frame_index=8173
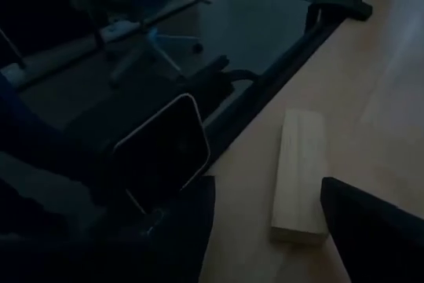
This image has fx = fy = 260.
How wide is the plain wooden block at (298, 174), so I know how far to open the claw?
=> ~2.2 cm
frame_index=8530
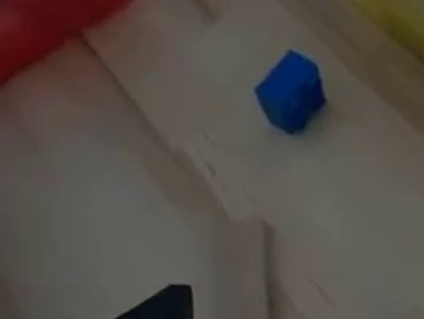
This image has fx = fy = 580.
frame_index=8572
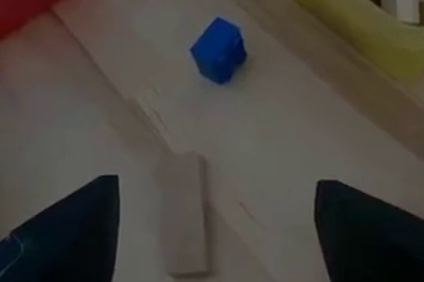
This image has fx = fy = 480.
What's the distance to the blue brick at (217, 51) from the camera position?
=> ~31.7 cm
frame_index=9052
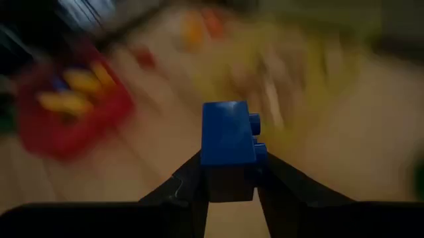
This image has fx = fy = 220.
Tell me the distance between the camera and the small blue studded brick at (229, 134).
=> ~8.5 cm
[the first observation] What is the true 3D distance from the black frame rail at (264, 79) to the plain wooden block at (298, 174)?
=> ~9.5 cm
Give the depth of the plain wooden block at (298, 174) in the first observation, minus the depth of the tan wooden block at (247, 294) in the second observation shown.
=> -17.0 cm
